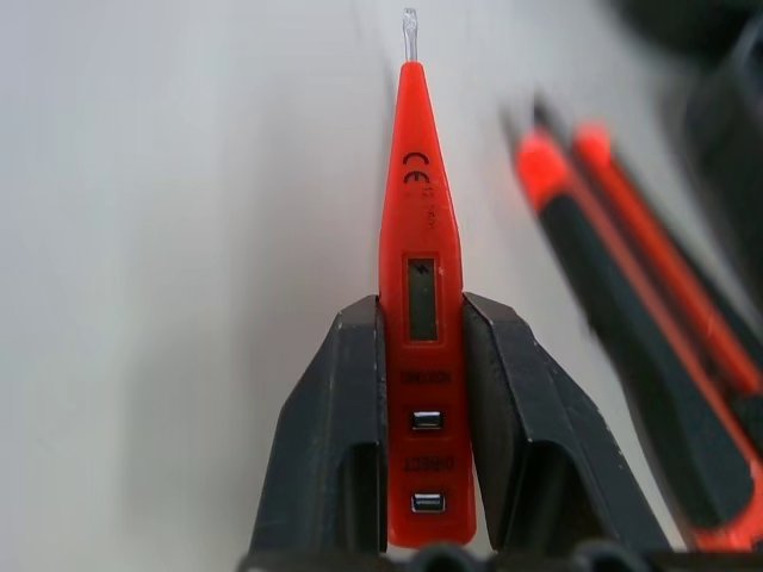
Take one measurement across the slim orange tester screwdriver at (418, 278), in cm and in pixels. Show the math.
Real size ≈ 1.6 cm
Opposite edges: (378, 279), (462, 277)
Size in the image = sqrt((462 - 378)^2 + (279 - 277)^2) = 84 px
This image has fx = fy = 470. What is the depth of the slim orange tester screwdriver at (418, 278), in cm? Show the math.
Depth = focal length * real size / size in the image = 470 * 1.6 / 84 = 9.0 cm
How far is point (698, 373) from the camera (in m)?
0.11
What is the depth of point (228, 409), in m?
0.10
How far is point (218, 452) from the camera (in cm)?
10.2
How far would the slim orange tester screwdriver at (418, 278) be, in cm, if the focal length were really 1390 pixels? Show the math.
Depth = focal length * real size / size in the image = 1390 * 1.6 / 84 = 26.5 cm
